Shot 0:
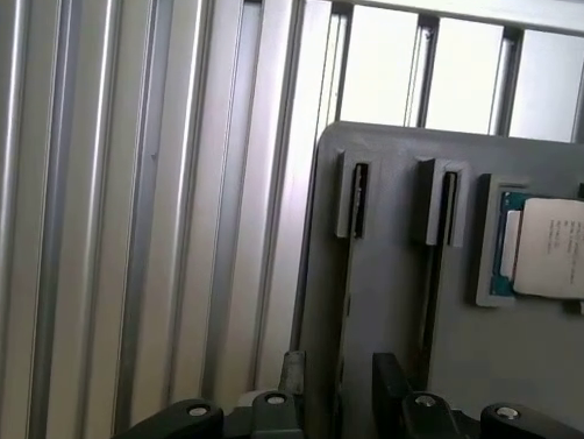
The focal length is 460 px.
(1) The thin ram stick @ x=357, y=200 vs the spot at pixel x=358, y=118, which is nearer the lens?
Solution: the thin ram stick @ x=357, y=200
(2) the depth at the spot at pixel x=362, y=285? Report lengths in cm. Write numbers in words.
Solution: twenty-one centimetres
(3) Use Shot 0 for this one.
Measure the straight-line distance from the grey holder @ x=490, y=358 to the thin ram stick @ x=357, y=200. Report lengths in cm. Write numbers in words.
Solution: ten centimetres
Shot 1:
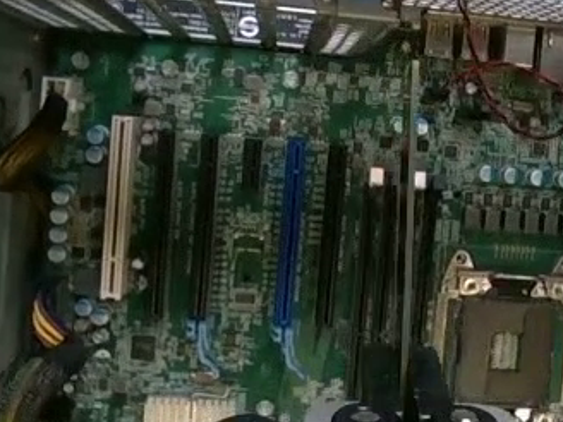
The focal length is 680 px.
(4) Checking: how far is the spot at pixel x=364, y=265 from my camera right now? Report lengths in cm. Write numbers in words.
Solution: thirty-four centimetres
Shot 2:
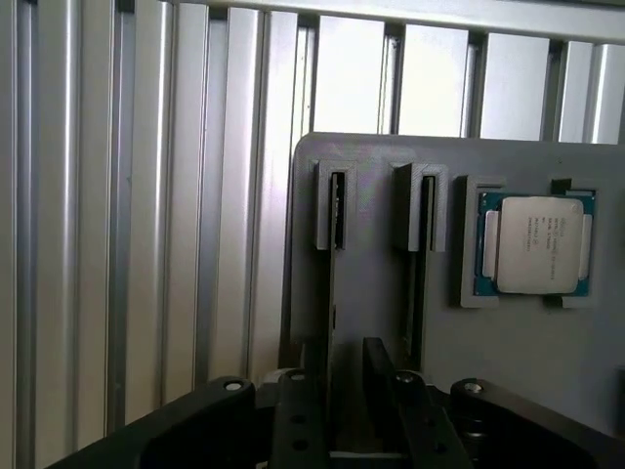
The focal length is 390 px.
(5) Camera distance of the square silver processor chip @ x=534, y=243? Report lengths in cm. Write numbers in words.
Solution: seventeen centimetres
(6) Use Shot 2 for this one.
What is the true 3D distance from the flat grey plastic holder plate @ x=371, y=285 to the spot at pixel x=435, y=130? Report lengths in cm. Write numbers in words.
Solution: eight centimetres
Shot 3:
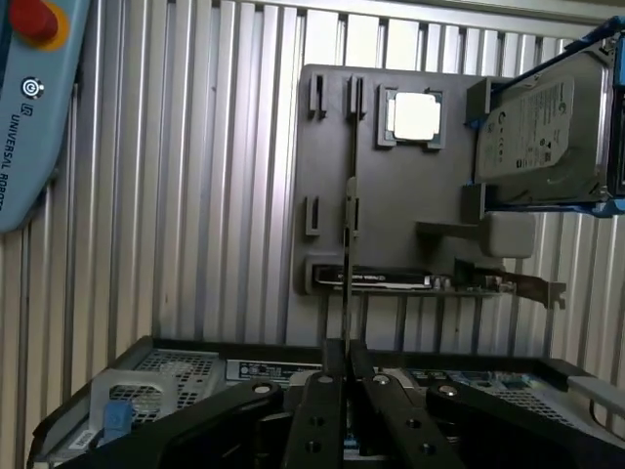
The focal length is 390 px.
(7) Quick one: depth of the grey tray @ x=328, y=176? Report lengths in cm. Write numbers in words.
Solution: thirty-six centimetres
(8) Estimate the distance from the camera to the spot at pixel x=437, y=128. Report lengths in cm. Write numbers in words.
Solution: thirty-six centimetres
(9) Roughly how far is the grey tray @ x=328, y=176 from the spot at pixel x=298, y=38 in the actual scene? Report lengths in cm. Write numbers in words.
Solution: thirteen centimetres
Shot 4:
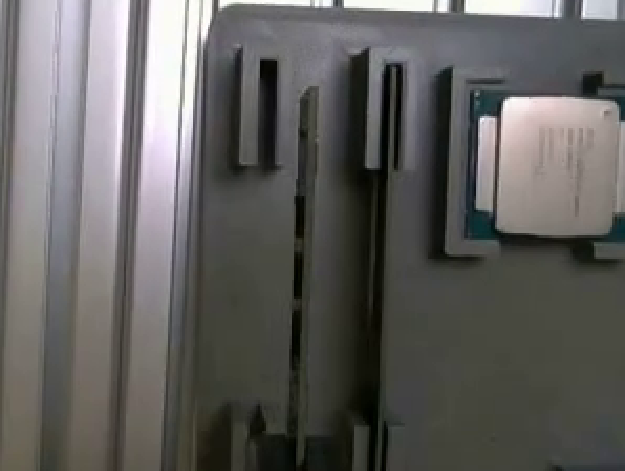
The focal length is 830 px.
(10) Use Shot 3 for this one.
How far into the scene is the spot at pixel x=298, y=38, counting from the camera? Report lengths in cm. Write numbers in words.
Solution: thirty-six centimetres
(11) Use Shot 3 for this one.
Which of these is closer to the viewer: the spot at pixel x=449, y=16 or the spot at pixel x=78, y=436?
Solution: the spot at pixel x=78, y=436
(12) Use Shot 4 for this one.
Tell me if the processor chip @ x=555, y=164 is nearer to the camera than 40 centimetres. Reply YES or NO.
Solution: YES
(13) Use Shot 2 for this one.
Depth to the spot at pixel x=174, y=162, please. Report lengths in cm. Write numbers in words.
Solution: eighteen centimetres
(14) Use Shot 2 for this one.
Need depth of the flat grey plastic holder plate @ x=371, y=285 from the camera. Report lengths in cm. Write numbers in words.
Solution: eighteen centimetres
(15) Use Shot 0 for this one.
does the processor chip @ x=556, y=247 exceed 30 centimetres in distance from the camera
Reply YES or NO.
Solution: NO
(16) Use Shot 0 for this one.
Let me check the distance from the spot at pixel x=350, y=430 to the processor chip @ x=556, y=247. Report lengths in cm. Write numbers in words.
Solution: twelve centimetres
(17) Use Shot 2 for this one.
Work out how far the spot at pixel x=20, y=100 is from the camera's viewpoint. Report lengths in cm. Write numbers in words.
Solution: seventeen centimetres
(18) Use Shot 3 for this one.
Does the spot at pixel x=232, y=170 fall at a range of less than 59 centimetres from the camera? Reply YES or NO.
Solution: YES
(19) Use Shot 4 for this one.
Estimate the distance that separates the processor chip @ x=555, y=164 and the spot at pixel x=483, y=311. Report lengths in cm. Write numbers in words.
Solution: five centimetres
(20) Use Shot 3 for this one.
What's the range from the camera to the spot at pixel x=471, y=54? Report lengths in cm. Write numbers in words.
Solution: thirty-eight centimetres
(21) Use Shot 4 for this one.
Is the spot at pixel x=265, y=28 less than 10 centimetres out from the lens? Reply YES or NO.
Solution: NO
